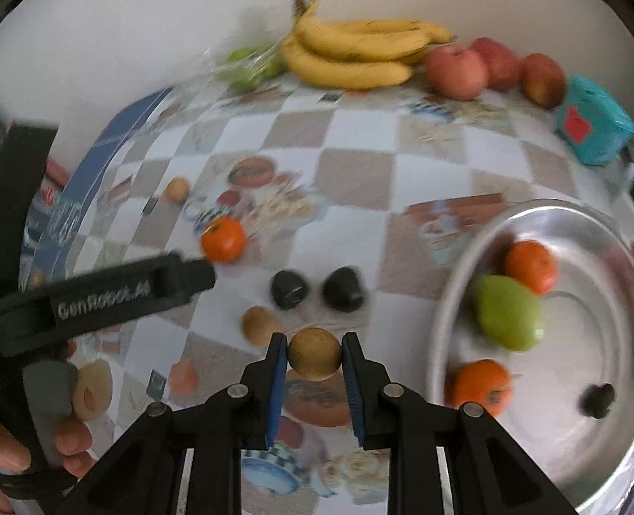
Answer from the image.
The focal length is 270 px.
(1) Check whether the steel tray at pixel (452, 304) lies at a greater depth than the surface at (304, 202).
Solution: No
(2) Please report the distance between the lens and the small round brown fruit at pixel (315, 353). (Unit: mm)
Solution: The camera is 112 millimetres from the small round brown fruit at pixel (315, 353).
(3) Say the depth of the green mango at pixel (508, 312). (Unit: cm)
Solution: I'd estimate 12.0 centimetres.
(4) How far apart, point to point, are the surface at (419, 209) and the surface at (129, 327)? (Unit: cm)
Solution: That's roughly 27.9 centimetres.
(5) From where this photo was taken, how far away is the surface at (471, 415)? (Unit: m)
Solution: 0.061 metres or so.
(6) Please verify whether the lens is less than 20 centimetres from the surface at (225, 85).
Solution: No
